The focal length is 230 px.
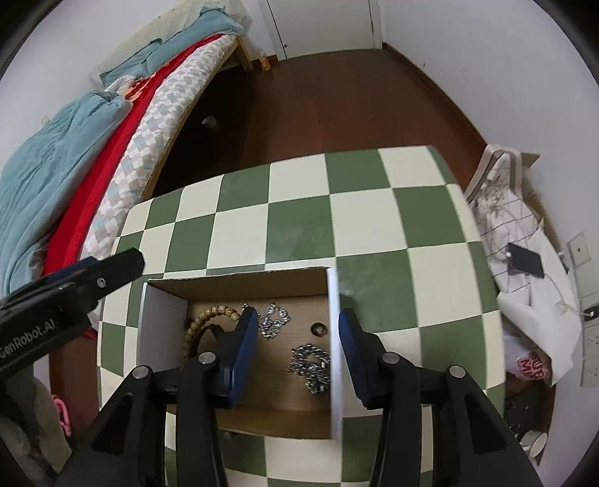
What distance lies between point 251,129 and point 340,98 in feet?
1.724

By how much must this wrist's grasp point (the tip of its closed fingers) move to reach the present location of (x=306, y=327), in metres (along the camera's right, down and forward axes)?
(0.007, 0.033, 0.085)

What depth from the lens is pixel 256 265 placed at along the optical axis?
253 millimetres

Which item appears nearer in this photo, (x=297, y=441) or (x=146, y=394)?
(x=146, y=394)

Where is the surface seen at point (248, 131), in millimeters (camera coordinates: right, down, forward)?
(-265, -656, 1082)

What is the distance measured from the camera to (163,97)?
572mm

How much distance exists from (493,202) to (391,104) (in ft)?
2.770

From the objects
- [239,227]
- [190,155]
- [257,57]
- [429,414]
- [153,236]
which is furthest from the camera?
[257,57]

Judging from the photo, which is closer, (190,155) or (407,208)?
(407,208)

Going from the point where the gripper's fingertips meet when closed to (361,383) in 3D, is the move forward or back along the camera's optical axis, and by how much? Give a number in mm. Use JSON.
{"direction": "back", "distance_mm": 63}

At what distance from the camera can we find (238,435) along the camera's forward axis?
0.181m

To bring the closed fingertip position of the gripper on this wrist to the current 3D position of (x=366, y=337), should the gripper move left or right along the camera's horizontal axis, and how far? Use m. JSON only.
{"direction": "right", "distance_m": 0.026}

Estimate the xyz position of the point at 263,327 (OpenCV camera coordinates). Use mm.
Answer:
(-34, 73, 222)

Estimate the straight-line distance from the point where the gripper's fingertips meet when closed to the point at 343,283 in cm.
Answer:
10.5

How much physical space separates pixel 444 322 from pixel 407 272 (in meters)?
0.065

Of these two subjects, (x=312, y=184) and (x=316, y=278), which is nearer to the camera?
(x=316, y=278)

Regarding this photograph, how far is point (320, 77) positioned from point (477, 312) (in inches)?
63.74

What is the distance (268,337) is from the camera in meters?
0.217

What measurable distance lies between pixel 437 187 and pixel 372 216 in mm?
99

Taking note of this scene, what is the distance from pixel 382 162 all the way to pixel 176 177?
114.3 cm

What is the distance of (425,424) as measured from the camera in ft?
0.492

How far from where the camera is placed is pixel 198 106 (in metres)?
1.400

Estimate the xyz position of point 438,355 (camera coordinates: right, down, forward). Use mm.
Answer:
(133, 95, 174)

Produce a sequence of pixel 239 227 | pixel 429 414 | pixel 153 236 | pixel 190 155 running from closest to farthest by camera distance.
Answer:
pixel 429 414 < pixel 239 227 < pixel 153 236 < pixel 190 155

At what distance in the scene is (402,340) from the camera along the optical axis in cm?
19.0

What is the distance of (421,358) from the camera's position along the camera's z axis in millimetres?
178

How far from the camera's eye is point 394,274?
0.708 ft
